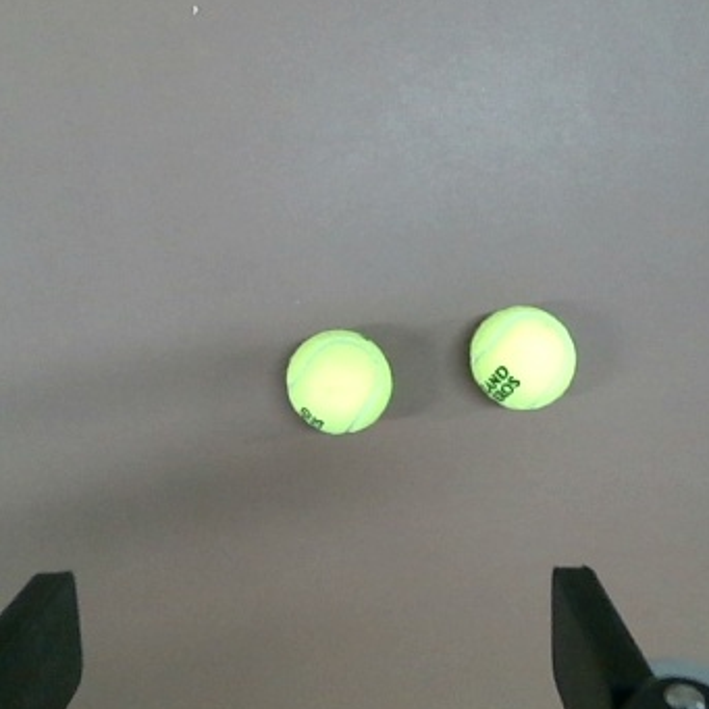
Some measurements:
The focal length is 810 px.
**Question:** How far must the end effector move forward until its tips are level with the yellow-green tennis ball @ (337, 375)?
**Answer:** ~33.6 cm.

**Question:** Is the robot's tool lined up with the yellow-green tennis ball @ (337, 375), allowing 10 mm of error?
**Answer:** No.

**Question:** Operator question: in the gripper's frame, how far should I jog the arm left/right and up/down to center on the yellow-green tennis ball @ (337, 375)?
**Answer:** 0.5 cm to the left, 3.2 cm down.

